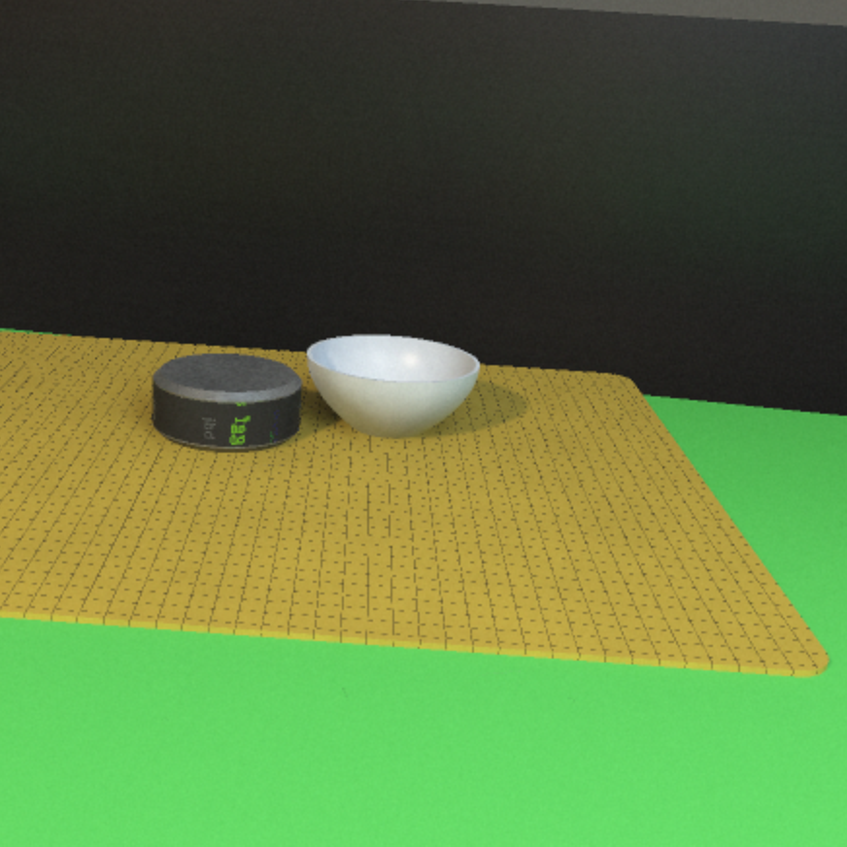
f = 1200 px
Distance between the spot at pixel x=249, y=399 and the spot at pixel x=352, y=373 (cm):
11.3 cm
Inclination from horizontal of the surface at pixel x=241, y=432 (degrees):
90 degrees
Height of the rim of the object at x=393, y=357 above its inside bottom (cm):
3.6 cm
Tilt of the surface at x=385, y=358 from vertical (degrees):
24 degrees
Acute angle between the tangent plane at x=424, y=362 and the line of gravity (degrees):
23 degrees
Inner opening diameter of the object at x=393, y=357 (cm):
9.7 cm
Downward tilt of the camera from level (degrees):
18 degrees
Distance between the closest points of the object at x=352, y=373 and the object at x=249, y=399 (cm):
0.7 cm
